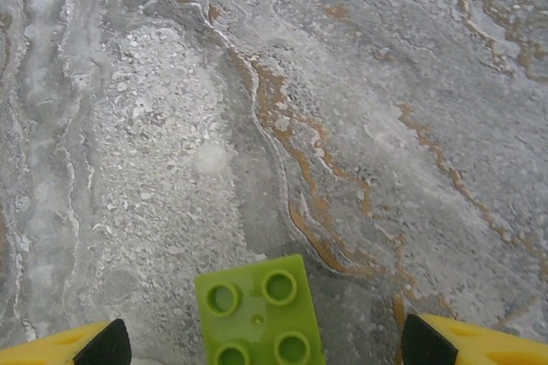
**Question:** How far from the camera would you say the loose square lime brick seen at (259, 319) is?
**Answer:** 95 millimetres

